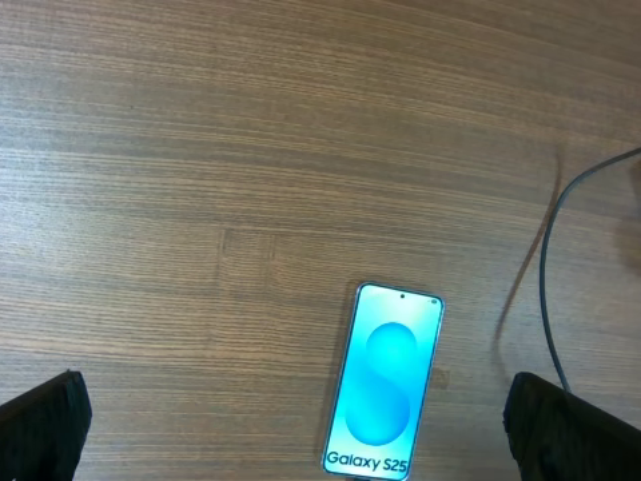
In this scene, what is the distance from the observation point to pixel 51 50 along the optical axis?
0.933ft

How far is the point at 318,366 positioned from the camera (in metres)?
0.326

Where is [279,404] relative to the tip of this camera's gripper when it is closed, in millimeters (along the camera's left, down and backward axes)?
(26, 88, -225)

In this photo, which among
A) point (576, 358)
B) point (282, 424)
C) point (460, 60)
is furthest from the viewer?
point (576, 358)

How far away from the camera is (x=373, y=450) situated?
0.328 m

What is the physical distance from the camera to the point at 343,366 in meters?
0.325

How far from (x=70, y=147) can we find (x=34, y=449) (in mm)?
264

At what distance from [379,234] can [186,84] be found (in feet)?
0.588

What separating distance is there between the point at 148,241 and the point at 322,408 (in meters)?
0.178

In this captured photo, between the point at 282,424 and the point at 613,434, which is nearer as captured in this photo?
the point at 613,434

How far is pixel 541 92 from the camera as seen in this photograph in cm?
36.6

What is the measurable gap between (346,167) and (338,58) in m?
0.083

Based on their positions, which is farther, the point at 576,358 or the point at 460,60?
the point at 576,358

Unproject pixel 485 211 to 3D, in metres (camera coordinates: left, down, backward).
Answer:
(-0.133, -0.023, -0.355)

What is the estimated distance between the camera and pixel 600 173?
379 mm

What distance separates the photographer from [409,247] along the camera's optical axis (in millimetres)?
341

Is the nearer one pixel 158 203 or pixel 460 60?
pixel 158 203

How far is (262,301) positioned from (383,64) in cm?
20.3

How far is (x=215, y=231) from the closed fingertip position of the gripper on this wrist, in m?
0.229

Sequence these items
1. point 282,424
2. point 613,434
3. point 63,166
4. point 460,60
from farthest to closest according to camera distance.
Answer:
point 460,60
point 282,424
point 63,166
point 613,434

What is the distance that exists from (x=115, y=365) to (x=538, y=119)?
15.01 inches

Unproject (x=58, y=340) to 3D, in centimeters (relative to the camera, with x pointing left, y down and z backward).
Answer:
(17.9, 6.8, -28.6)

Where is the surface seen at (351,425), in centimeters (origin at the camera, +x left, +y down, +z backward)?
(-2.3, 13.9, -32.4)

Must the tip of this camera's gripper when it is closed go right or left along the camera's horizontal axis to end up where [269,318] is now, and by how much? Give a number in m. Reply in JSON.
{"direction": "left", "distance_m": 0.033}

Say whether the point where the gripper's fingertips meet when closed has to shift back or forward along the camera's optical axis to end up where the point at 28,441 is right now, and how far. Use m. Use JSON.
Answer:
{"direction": "back", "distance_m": 0.023}

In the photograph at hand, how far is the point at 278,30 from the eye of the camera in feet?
1.042

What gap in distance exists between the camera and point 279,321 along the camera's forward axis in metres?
0.320
